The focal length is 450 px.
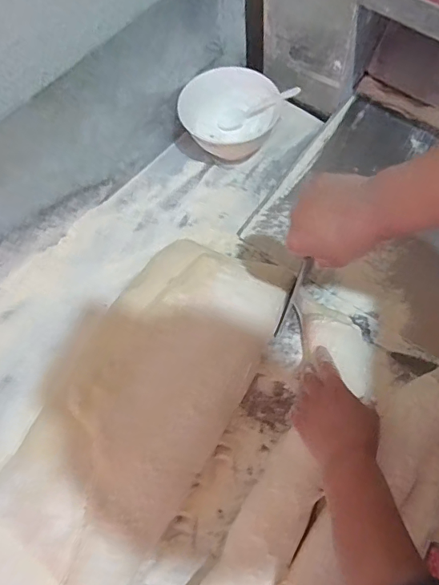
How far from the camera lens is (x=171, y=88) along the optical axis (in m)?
0.691

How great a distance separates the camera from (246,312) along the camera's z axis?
1.760 feet

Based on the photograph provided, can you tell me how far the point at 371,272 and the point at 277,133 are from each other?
283mm

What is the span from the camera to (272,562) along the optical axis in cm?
43.2

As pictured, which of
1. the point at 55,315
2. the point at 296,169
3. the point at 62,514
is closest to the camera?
the point at 62,514

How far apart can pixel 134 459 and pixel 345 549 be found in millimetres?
240

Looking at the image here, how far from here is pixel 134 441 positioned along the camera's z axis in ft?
1.554

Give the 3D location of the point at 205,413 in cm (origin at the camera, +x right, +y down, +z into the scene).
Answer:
(-1.3, 13.7, 49.2)

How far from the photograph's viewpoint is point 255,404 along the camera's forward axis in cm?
55.4

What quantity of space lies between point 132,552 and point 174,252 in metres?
0.356

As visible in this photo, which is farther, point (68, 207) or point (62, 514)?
point (68, 207)

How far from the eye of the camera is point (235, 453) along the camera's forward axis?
0.529 metres

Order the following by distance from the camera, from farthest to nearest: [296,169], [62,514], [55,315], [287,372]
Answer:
[296,169], [55,315], [287,372], [62,514]

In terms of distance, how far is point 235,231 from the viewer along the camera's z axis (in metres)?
0.667

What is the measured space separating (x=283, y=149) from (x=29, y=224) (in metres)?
0.386

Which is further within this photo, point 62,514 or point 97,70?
point 97,70

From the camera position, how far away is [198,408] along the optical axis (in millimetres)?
490

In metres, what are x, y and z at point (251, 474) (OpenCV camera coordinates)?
(0.040, 0.219, 0.515)

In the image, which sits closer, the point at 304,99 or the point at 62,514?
the point at 62,514

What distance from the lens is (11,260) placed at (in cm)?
63.0

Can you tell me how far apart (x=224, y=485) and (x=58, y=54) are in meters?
0.541

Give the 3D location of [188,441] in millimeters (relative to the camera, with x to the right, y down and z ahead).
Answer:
(-31, 164, 480)

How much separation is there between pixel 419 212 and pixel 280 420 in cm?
31.3
